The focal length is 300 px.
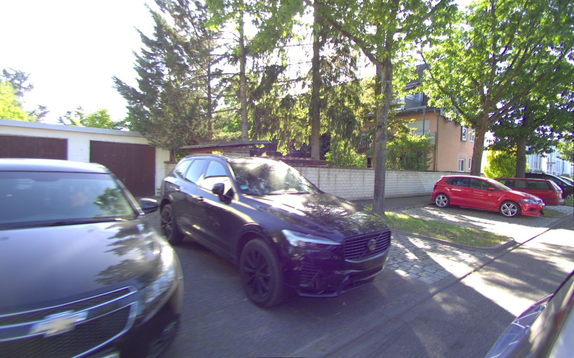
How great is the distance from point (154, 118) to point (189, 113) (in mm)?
1457

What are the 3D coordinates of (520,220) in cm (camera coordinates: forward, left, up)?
(1010, -807, -146)

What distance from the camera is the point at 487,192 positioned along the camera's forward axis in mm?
11707

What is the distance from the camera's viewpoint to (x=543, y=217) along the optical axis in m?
10.8

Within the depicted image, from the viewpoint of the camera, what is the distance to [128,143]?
1221cm

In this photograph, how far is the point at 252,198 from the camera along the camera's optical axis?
363cm

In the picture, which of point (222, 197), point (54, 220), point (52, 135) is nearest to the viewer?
point (54, 220)

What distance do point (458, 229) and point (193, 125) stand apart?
10094 millimetres

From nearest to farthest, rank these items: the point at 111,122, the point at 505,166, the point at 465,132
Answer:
1. the point at 111,122
2. the point at 465,132
3. the point at 505,166

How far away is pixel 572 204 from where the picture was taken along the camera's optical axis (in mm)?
16675

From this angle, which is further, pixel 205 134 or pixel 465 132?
pixel 465 132

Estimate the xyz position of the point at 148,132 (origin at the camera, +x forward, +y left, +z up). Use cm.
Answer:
(1100, 500, 155)

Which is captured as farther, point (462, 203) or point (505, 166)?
point (505, 166)

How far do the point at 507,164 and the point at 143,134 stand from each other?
116 feet

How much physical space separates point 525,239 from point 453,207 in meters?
5.52

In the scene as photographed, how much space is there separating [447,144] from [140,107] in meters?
24.9

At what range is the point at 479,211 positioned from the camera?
11.8 metres

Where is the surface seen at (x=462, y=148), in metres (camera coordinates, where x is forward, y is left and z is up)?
(28.70, -17.37, 2.55)

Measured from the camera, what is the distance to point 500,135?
819 inches

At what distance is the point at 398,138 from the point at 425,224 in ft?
29.7

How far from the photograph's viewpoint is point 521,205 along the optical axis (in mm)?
10916

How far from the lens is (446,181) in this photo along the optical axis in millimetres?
13050

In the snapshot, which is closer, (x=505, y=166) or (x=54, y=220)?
(x=54, y=220)
